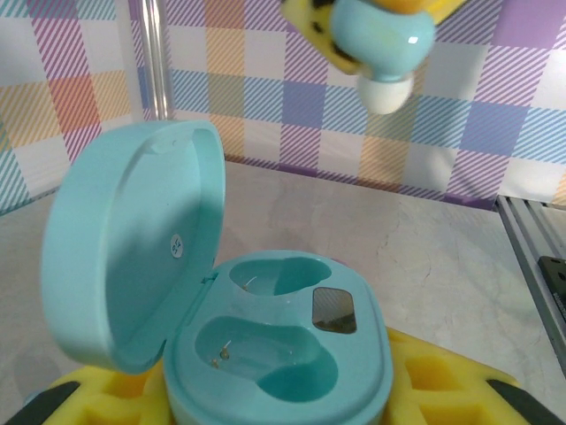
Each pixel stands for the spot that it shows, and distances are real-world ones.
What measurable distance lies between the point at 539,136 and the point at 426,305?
1.401 ft

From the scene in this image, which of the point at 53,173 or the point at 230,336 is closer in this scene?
the point at 230,336

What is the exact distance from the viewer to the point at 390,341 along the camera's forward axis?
7.1 cm

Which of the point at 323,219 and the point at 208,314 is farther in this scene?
the point at 323,219

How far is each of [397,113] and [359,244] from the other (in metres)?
0.31

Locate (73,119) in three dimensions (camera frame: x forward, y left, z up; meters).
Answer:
(0.615, 0.365, 0.167)

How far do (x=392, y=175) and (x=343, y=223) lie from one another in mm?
240

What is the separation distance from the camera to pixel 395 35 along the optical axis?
0.08 meters

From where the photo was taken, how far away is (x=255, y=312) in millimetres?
68

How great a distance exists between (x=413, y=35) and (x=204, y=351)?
86mm

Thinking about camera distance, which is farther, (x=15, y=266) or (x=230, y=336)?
(x=15, y=266)

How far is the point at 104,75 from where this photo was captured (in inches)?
26.06

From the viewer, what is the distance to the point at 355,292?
0.252 ft

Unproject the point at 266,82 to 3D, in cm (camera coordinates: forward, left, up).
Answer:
(71.7, 2.3, 27.0)

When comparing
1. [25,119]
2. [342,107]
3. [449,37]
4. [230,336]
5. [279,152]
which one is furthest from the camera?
[279,152]

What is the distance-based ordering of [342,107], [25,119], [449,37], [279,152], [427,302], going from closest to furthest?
1. [427,302]
2. [25,119]
3. [449,37]
4. [342,107]
5. [279,152]

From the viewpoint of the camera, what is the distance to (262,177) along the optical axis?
2.199 ft

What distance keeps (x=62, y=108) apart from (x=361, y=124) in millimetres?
544

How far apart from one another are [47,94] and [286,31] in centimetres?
43.4

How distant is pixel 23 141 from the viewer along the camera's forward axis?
0.54 m

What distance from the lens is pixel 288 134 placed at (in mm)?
749

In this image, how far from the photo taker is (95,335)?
4.7 cm

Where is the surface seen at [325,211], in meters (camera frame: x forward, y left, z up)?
(0.564, -0.076, 0.004)
